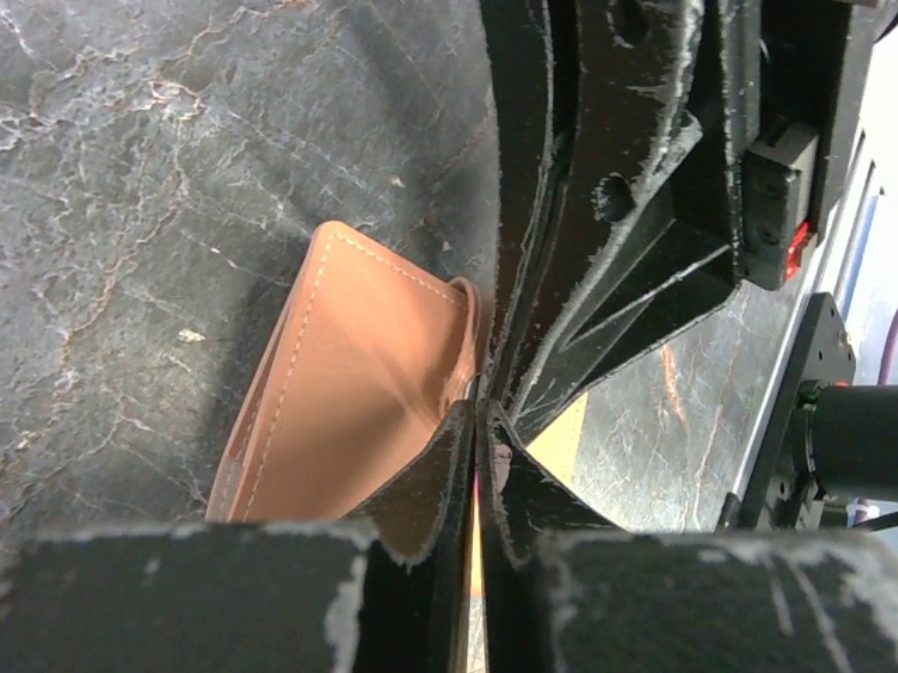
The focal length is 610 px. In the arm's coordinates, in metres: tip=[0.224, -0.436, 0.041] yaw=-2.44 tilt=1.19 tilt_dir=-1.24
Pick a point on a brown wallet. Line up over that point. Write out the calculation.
Brown wallet: at (366, 368)
Going straight down, the gripper lands at: (407, 417)
Offset right in the image: about -0.023 m
Offset up in the image: about 0.010 m
Image right, in the arm's axes = (cos(yaw), sin(yaw)) = (cos(-2.44), sin(-2.44)) = (-0.764, -0.645)
Image up, in the arm's axes = (-sin(yaw), cos(yaw)) = (0.645, -0.764)
Move = offset right * image right + offset up * image up = -0.023 * (-0.764, -0.645) + 0.010 * (0.645, -0.764) = (0.024, 0.007) m
Target = tip + move = (0.224, -0.436) + (0.024, 0.007) = (0.248, -0.429) m
Distance to move = sqrt(0.024^2 + 0.007^2) = 0.025 m
Lined up already (within 0.02 m)? 0.025 >= 0.02, so no
